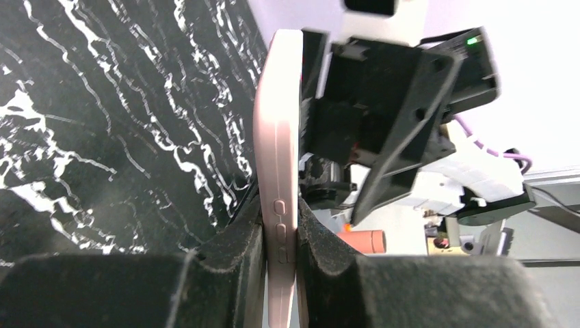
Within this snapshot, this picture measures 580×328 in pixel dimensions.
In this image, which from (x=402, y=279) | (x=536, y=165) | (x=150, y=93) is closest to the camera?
(x=402, y=279)

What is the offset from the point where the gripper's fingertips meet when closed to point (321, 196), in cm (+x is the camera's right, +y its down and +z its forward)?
(6.2, 3.0, 32.8)

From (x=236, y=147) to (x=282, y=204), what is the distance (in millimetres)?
391

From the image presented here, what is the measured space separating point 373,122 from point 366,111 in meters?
0.012

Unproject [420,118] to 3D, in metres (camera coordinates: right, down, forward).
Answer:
(0.086, -0.031, 0.185)

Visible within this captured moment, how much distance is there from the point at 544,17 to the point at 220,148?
1.995ft

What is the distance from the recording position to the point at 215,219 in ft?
1.314

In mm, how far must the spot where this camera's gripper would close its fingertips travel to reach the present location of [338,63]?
136

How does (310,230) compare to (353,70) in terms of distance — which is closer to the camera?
(310,230)

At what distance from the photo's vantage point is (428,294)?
0.031 metres

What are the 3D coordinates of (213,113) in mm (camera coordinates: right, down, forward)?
(-104, -79, 434)

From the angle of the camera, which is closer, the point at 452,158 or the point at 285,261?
the point at 285,261

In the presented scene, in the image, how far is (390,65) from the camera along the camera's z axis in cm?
21.0

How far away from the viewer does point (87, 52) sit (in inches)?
10.76

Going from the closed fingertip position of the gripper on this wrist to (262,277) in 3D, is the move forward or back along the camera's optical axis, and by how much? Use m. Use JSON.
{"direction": "back", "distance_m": 0.047}

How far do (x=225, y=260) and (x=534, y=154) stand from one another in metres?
0.836

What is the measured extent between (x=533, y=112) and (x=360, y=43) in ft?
2.005

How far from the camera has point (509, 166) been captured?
0.421 metres

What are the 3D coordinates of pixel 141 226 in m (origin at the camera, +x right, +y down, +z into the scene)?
(-0.144, 0.060, 0.297)

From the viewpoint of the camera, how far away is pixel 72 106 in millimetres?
254

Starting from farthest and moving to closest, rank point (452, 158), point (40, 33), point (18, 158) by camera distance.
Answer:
point (452, 158) → point (40, 33) → point (18, 158)

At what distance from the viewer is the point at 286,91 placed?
8.0 cm

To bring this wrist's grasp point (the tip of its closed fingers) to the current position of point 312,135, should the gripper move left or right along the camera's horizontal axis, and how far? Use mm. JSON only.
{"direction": "right", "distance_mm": 26}

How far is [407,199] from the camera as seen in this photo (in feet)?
1.590

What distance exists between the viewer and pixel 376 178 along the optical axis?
174 mm

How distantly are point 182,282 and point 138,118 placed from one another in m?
0.322
